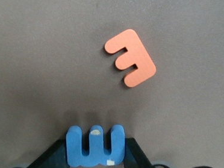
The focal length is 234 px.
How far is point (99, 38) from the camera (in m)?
0.143
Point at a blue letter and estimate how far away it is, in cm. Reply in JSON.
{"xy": [95, 146], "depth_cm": 13.9}
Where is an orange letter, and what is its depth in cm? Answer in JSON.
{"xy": [130, 58], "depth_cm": 13.7}
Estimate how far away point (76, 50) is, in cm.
14.4
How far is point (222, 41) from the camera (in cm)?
14.5
